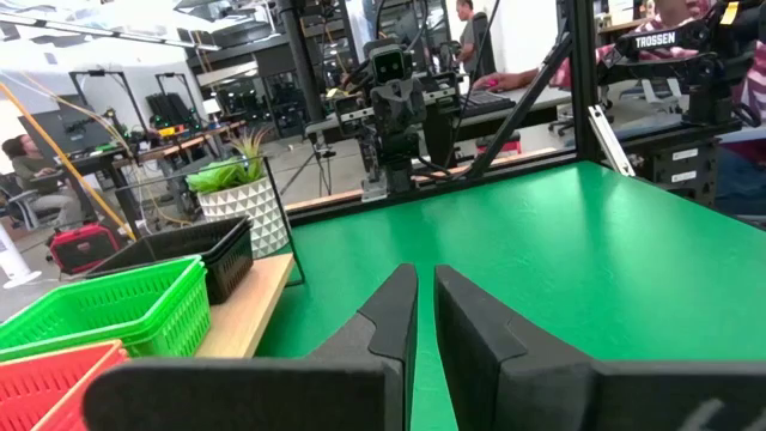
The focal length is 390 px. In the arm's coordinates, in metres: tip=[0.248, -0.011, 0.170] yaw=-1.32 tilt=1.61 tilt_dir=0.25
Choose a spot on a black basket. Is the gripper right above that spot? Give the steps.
Black basket: at (228, 250)
Where the gripper would land: below the image
Offset right in the image: about -0.209 m
Offset up in the image: about 0.299 m
Image right, in the arm's axes = (cos(yaw), sin(yaw)) = (cos(-1.32), sin(-1.32)) = (0.248, -0.969)
Image up, in the arm's axes = (-sin(yaw), cos(yaw)) = (0.969, 0.248)
Move = offset right * image right + offset up * image up = -0.209 * (0.248, -0.969) + 0.299 * (0.969, 0.248) = (0.238, 0.277) m
Target = tip + move = (0.248, -0.011) + (0.238, 0.277) = (0.486, 0.266) m
Length of the move = sqrt(0.238^2 + 0.277^2) = 0.365 m
Lined up (within 0.02 m)? 0.365 >= 0.02, so no
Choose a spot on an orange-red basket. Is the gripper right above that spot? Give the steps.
Orange-red basket: at (46, 378)
Where the gripper would land: below the image
Offset right in the image: about -0.265 m
Offset up in the image: about 0.114 m
Image right, in the arm's axes = (cos(yaw), sin(yaw)) = (cos(-1.32), sin(-1.32)) = (0.248, -0.969)
Image up, in the arm's axes = (-sin(yaw), cos(yaw)) = (0.969, 0.248)
Move = offset right * image right + offset up * image up = -0.265 * (0.248, -0.969) + 0.114 * (0.969, 0.248) = (0.045, 0.285) m
Target = tip + move = (0.248, -0.011) + (0.045, 0.285) = (0.293, 0.274) m
Length of the move = sqrt(0.045^2 + 0.285^2) = 0.289 m
Lined up (within 0.02 m)? 0.289 >= 0.02, so no
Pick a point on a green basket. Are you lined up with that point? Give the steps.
Green basket: at (156, 327)
Where the gripper would land: below the image
Offset right in the image: about -0.202 m
Offset up in the image: about 0.146 m
Image right, in the arm's axes = (cos(yaw), sin(yaw)) = (cos(-1.32), sin(-1.32)) = (0.248, -0.969)
Image up, in the arm's axes = (-sin(yaw), cos(yaw)) = (0.969, 0.248)
Move = offset right * image right + offset up * image up = -0.202 * (0.248, -0.969) + 0.146 * (0.969, 0.248) = (0.091, 0.232) m
Target = tip + move = (0.248, -0.011) + (0.091, 0.232) = (0.339, 0.221) m
Length of the move = sqrt(0.091^2 + 0.232^2) = 0.249 m
Lined up (within 0.02 m)? 0.249 >= 0.02, so no
